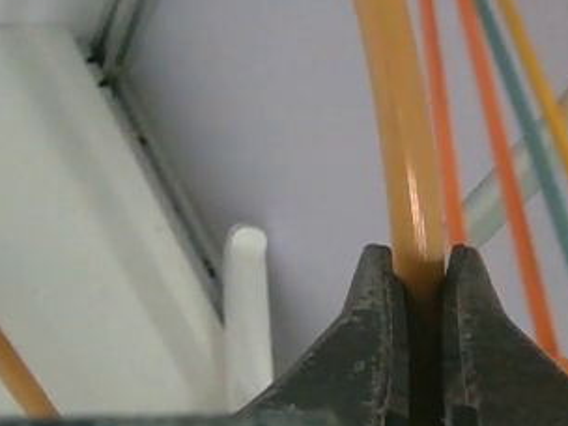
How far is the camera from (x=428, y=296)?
0.373 ft

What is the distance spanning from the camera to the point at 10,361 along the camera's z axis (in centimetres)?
55.7

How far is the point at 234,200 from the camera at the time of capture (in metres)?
0.71

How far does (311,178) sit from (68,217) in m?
0.18

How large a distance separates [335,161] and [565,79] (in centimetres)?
21.5

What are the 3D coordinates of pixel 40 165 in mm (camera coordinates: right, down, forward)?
(-185, -38, 671)

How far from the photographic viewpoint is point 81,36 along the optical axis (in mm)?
795

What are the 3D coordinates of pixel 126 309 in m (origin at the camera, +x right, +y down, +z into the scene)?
(-0.111, 0.069, 0.626)

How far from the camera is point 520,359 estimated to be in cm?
8.8

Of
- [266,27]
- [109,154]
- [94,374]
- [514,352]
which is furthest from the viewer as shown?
[109,154]

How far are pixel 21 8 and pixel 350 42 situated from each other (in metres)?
0.32

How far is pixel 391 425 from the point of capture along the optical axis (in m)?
0.07

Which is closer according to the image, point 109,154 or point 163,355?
point 163,355

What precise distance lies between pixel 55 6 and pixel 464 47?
1.417 feet

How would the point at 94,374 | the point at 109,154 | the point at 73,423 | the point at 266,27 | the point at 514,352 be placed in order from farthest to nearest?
the point at 109,154 → the point at 266,27 → the point at 94,374 → the point at 514,352 → the point at 73,423

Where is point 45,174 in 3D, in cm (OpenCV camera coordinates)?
(-18.0, -3.1, 66.9)

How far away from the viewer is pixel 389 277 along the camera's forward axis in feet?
0.40

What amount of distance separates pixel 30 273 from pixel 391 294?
0.54m

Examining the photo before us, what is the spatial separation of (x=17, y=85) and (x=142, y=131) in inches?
4.79

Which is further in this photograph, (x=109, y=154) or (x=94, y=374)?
(x=109, y=154)

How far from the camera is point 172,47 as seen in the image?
74.8cm

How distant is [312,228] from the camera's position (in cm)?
64.0

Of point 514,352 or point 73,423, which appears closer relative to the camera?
point 73,423
